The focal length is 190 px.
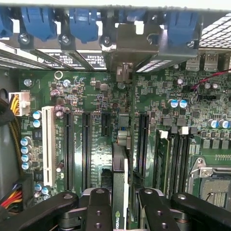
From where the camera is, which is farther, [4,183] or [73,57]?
[4,183]

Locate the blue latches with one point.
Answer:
[35,21]

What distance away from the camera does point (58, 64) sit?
6.38 inches

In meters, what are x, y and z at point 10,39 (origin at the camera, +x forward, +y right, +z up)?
(0.093, -0.052, 0.038)

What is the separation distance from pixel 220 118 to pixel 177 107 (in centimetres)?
4.9

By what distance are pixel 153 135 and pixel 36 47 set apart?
0.15 meters

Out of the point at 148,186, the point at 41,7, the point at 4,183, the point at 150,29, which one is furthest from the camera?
the point at 148,186

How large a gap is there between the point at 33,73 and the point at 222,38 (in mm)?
175

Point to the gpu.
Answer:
[119, 166]

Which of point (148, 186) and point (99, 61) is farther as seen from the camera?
point (148, 186)

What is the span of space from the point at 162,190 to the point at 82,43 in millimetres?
183

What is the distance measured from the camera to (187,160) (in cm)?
21.4

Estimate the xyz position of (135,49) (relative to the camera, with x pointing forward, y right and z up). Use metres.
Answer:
(0.094, 0.010, 0.033)

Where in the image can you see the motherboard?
[87,91]

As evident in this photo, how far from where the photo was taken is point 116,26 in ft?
0.30

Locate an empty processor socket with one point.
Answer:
(220, 185)

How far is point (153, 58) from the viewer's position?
104mm

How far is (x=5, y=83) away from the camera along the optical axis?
0.609ft

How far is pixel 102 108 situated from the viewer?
0.21m

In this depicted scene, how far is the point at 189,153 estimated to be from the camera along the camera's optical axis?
214mm

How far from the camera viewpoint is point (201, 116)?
8.23 inches
